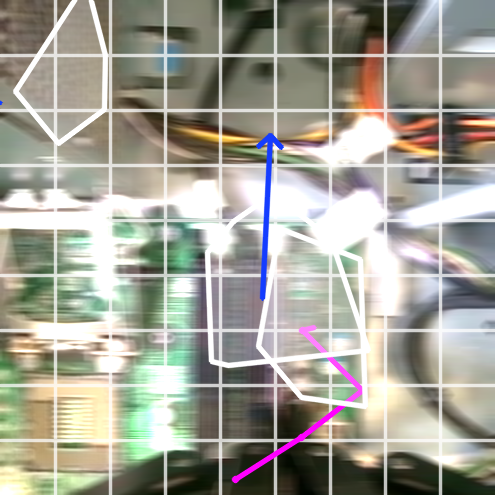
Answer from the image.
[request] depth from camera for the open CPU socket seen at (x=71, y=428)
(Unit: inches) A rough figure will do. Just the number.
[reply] 7
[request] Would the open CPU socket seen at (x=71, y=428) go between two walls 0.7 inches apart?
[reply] no
